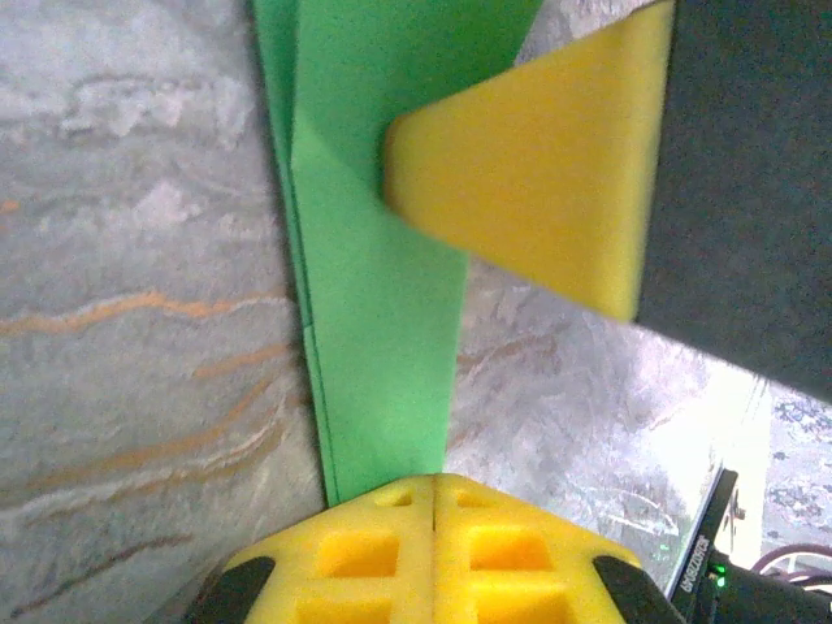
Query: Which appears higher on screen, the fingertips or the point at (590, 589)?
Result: the fingertips
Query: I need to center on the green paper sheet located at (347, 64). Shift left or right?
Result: left
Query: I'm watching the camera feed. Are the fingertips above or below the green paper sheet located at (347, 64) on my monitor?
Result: below
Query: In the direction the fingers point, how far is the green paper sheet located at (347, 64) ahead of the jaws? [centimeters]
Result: 1.2
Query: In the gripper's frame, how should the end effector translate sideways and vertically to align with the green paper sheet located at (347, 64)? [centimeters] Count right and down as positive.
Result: (-1.2, -7.2)
